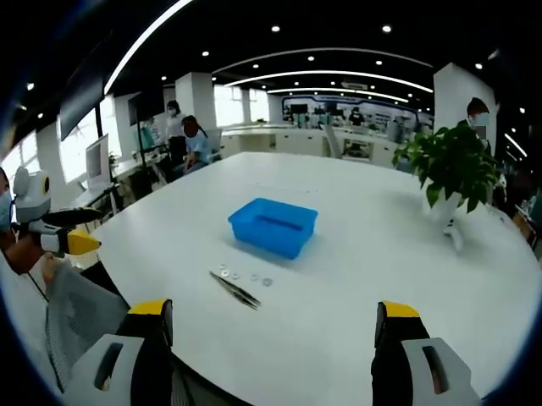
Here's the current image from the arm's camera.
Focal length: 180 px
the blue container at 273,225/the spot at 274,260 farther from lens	the blue container at 273,225
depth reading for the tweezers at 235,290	11.4 inches
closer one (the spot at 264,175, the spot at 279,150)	the spot at 264,175
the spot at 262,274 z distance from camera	12.7 inches
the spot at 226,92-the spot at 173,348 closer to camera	the spot at 173,348
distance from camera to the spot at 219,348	7.7 inches
